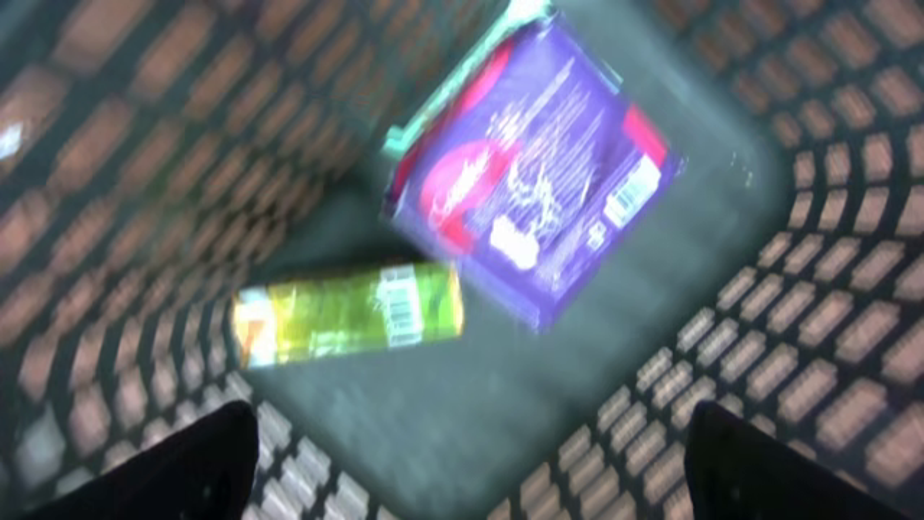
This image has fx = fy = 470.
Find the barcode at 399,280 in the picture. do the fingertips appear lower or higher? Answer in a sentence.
The fingertips are lower in the picture.
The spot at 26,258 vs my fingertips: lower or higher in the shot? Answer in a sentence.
In the shot, the spot at 26,258 appears higher than the fingertips.
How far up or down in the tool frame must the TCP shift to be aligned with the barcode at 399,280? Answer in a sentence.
Move 5.5 cm down.
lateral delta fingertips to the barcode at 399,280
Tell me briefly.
Estimate: 3.6 cm left.
